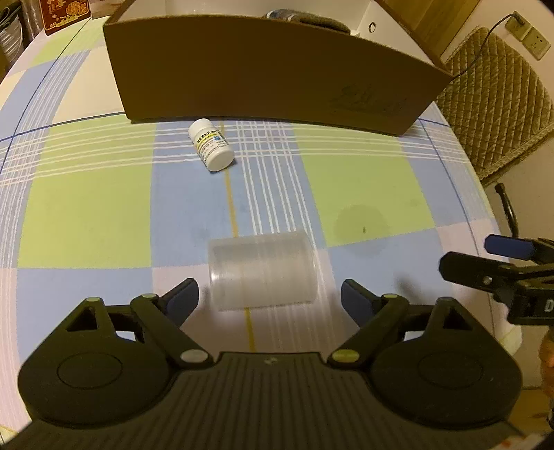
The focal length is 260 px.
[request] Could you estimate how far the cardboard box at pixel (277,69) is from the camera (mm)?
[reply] 201
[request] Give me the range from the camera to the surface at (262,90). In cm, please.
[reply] 22.6
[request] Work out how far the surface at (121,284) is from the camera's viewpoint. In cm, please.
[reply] 17.5
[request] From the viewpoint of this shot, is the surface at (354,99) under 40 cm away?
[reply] Yes
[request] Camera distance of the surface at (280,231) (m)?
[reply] 0.220
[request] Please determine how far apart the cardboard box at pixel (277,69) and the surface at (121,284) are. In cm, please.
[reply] 22.3
